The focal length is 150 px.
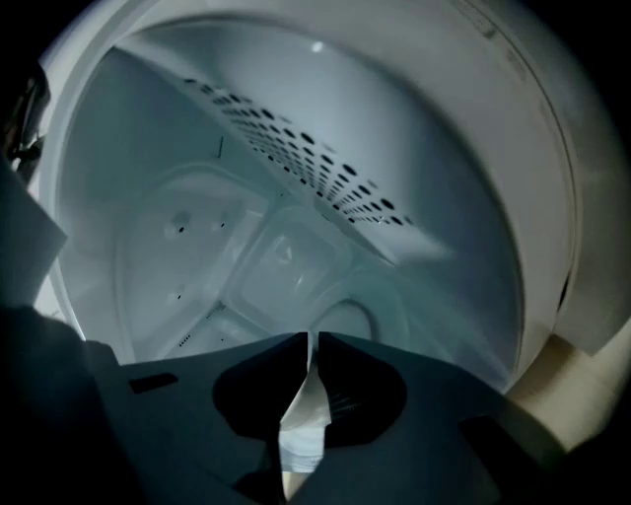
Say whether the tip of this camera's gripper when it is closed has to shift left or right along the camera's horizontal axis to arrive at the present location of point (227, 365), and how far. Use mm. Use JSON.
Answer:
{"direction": "left", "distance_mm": 28}

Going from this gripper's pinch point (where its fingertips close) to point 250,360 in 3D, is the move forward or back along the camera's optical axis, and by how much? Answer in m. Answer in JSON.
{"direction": "back", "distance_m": 0.049}

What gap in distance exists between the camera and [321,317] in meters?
0.246

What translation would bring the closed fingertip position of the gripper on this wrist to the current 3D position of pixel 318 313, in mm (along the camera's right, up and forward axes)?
(19, -44, 156)

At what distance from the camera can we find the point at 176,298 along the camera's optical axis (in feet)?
0.522

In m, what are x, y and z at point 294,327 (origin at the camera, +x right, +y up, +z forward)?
(-0.038, -0.145, 0.301)

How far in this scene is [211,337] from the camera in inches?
9.55

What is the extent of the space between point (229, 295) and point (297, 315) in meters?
0.163

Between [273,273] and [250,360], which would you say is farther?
[273,273]

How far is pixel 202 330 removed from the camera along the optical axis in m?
0.235

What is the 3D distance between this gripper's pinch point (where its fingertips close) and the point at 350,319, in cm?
9.5

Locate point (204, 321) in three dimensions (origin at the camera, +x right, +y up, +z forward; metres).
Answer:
(-0.217, -0.123, 0.251)

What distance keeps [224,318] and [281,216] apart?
0.834 feet

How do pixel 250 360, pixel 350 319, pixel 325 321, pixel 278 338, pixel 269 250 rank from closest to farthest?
pixel 250 360 < pixel 278 338 < pixel 350 319 < pixel 325 321 < pixel 269 250

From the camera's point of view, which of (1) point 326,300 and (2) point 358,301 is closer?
(2) point 358,301

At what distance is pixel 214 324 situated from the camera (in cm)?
26.7

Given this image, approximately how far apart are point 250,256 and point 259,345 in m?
0.236

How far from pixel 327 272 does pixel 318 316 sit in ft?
0.276

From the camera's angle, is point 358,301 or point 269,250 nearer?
point 358,301

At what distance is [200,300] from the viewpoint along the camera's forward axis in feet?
0.737

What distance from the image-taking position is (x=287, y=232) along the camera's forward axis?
273mm

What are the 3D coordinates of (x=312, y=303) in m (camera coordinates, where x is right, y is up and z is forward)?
(0.000, -0.088, 0.297)

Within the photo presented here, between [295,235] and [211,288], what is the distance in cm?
18.6

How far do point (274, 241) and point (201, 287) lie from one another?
0.152 m

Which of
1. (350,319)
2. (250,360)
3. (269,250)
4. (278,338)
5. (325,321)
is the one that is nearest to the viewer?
(250,360)

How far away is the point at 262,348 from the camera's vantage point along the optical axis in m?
0.072

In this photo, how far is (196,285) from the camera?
0.645 feet
